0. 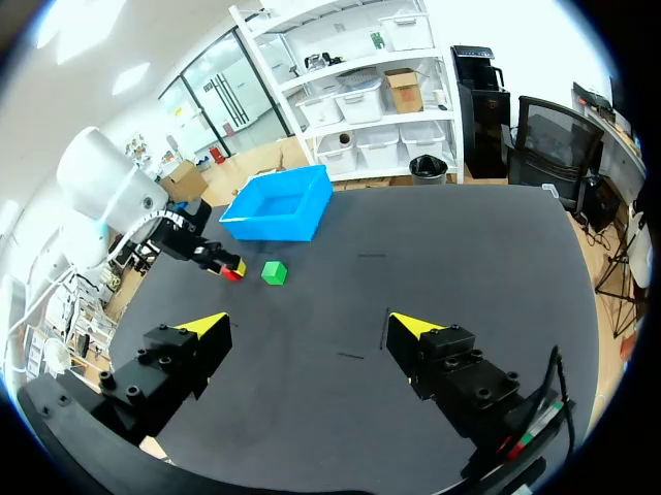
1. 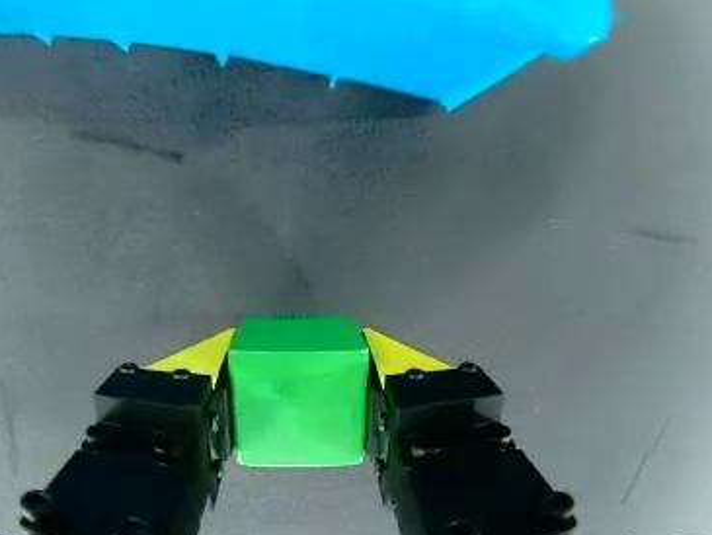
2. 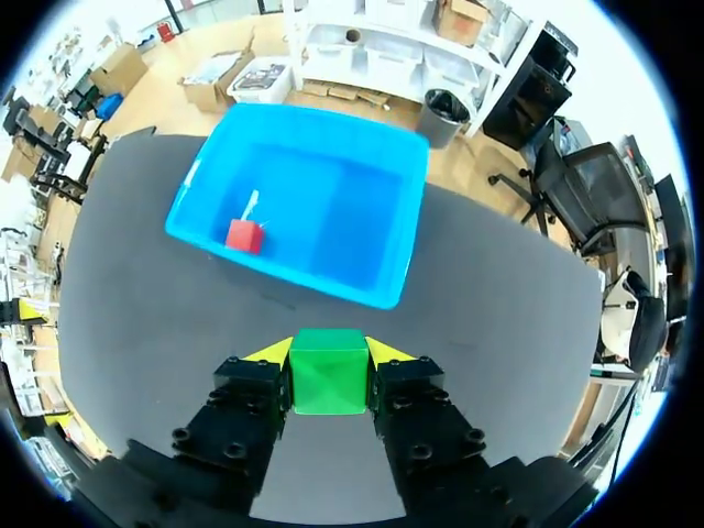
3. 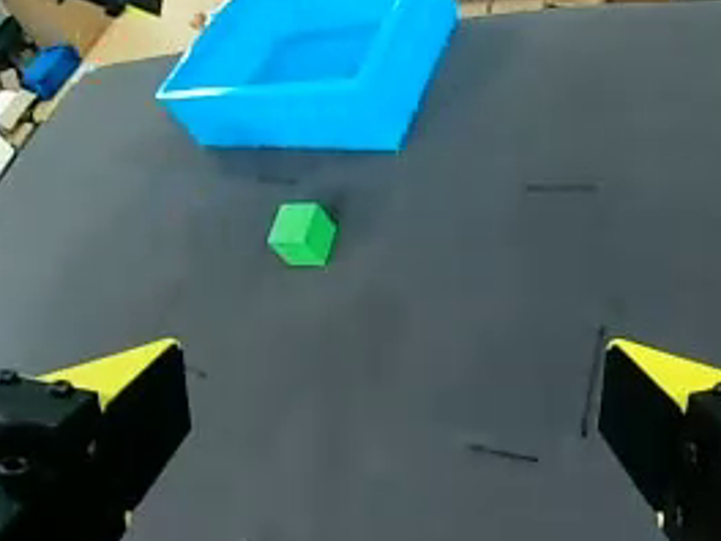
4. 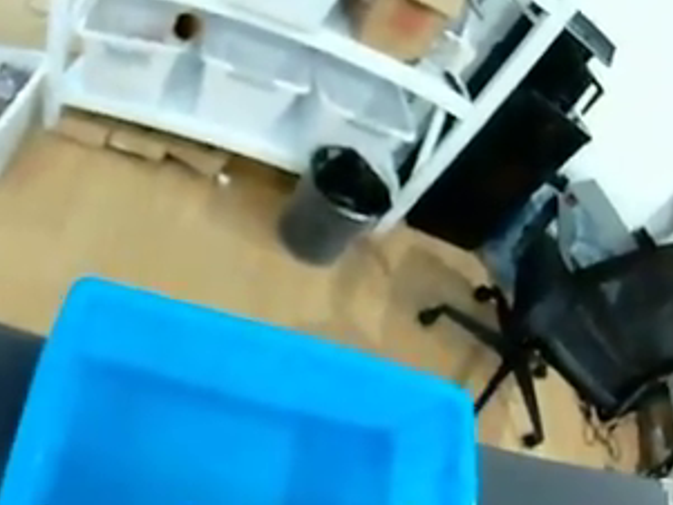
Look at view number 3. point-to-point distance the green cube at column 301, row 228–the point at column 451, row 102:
14.7 centimetres
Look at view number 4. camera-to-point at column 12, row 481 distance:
12.7 centimetres
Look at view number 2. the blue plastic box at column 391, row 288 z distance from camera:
16.7 centimetres
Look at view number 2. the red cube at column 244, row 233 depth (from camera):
21.8 centimetres
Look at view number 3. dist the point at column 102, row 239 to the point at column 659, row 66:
49.9 centimetres
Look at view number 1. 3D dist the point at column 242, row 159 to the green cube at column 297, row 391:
6.6 centimetres
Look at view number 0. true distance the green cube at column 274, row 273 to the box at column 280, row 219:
9.8 centimetres
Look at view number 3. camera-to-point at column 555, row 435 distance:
25.8 centimetres
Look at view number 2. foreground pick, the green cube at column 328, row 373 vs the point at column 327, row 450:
the green cube at column 328, row 373
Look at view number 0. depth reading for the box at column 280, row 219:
38.5 centimetres
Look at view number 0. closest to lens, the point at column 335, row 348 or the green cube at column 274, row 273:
the point at column 335, row 348
